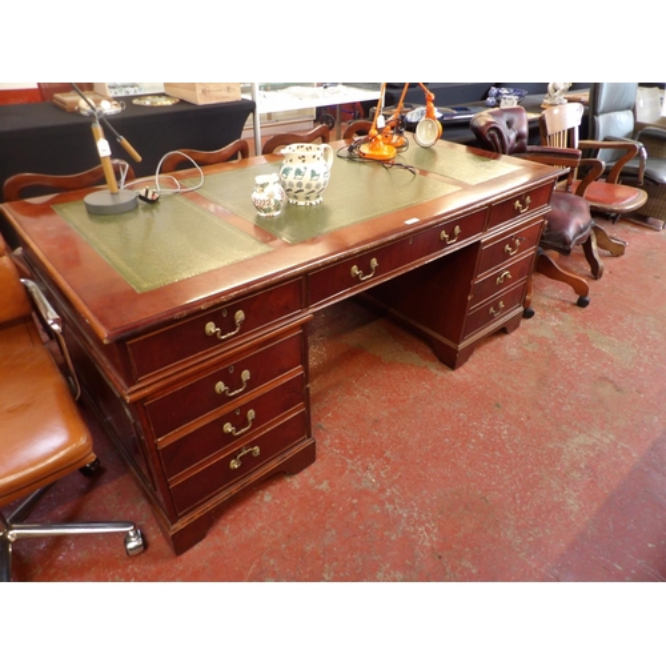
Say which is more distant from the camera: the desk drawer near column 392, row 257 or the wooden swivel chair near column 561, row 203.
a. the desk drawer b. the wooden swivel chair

b. the wooden swivel chair

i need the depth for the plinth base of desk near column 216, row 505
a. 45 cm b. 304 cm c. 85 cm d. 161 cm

d. 161 cm

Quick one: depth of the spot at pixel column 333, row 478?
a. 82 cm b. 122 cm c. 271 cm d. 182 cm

d. 182 cm

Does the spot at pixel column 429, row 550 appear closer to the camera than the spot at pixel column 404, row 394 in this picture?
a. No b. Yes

b. Yes

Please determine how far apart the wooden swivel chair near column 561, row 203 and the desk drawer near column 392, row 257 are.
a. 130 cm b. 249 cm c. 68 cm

a. 130 cm

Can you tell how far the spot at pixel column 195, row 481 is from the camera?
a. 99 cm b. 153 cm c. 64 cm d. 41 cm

b. 153 cm

